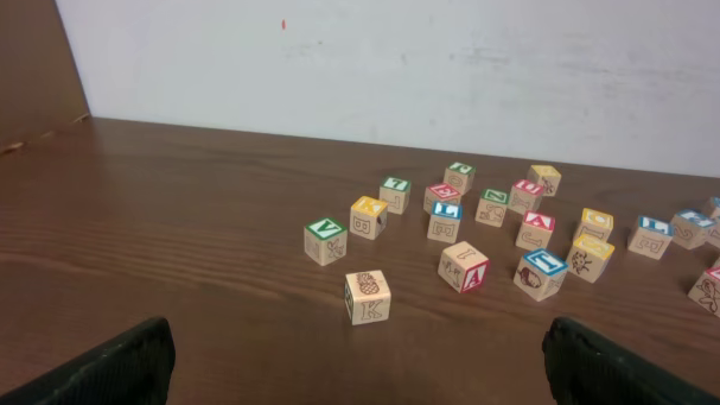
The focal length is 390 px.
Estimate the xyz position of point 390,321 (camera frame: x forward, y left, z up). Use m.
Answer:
(0.310, -0.025, -0.096)

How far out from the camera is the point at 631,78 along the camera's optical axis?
533 millimetres

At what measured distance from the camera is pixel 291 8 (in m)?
0.54

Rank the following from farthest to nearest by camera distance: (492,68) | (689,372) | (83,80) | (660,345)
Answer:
(83,80), (492,68), (660,345), (689,372)

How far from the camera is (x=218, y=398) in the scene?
0.25m

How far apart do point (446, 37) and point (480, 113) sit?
0.12m

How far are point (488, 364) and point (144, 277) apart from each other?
29.4cm

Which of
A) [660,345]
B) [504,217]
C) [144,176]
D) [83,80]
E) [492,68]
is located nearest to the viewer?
[660,345]

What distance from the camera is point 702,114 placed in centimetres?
54.6

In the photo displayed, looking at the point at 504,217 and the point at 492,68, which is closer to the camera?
the point at 504,217

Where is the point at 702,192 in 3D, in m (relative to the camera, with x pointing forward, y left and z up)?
(0.538, -0.479, 0.013)

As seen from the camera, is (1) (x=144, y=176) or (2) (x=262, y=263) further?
(1) (x=144, y=176)

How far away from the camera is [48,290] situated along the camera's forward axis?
0.32 m

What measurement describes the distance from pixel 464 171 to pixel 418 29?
0.699ft

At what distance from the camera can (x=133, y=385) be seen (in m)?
0.08

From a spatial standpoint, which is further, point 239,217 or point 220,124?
point 220,124

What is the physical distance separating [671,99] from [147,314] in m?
0.69

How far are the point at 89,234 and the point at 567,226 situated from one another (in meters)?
0.52

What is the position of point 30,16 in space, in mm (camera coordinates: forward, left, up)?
(533, 464, 262)

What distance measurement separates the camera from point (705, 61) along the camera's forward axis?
51.3 centimetres

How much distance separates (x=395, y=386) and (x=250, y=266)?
17.0 cm

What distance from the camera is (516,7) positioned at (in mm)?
506

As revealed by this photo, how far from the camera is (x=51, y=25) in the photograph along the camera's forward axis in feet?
1.86
